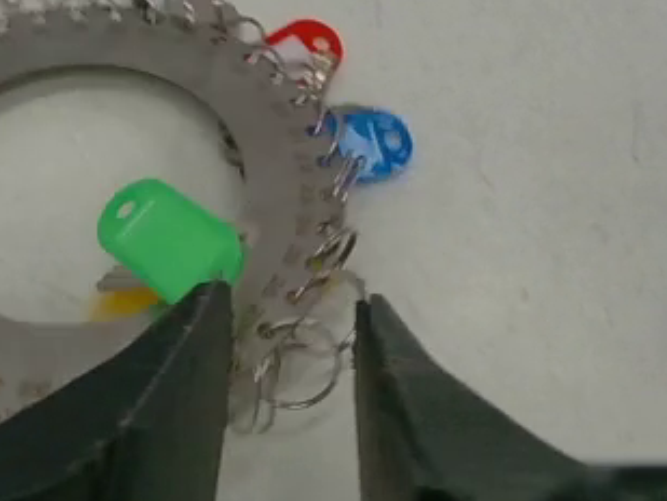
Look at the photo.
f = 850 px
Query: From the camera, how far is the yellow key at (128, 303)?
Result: From where the picture was taken, the yellow key at (128, 303) is about 22.7 cm away.
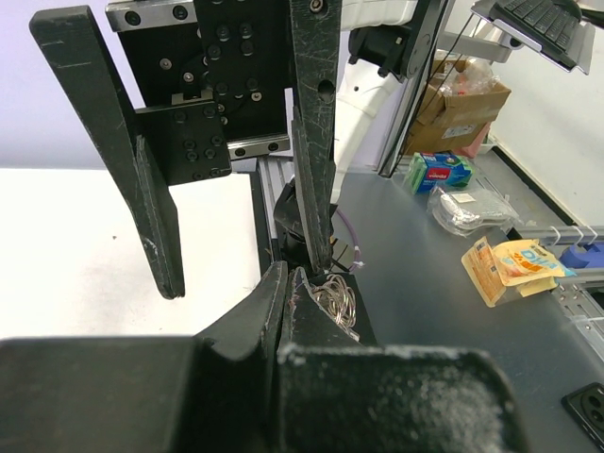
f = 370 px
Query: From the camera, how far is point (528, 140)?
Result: From where the picture was taken, point (528, 140) is about 255.7 cm away.
